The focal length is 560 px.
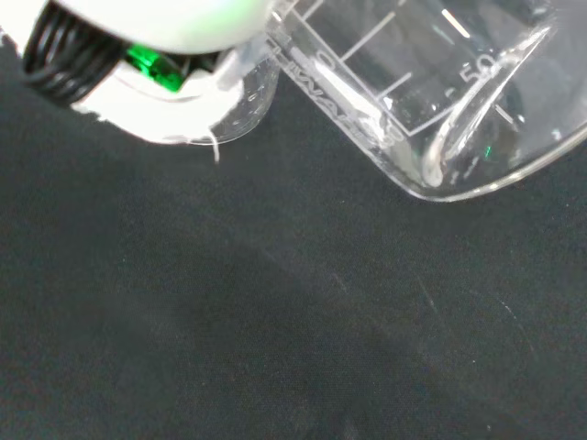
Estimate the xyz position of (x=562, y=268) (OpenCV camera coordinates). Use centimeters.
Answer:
(12.1, 2.2, 25.7)

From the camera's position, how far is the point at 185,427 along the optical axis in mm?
210

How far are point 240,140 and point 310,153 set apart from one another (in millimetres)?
32

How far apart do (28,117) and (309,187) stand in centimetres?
12.1

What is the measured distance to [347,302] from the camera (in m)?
0.235

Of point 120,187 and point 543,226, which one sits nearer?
point 120,187

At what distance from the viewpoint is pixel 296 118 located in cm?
25.7

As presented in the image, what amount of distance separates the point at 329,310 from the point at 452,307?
54mm

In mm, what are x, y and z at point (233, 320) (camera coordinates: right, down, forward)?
(-25, 40, 225)

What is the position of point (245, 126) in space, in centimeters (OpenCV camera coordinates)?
(-2.3, -4.2, 25.0)

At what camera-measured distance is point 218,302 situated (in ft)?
0.741

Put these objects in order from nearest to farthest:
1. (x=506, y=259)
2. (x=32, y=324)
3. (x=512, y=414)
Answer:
(x=32, y=324) → (x=512, y=414) → (x=506, y=259)

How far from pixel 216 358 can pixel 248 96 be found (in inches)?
4.58

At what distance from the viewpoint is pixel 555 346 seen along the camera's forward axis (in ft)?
0.804

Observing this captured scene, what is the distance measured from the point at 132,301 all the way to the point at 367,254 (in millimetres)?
99

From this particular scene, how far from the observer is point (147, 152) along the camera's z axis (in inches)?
9.43

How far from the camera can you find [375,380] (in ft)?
0.745

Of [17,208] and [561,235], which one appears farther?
[561,235]

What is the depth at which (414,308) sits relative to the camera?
239 millimetres

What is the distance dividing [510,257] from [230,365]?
0.133 m

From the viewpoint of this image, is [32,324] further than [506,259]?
No

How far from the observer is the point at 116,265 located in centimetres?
22.3

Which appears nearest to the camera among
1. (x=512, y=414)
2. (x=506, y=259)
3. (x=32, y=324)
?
(x=32, y=324)
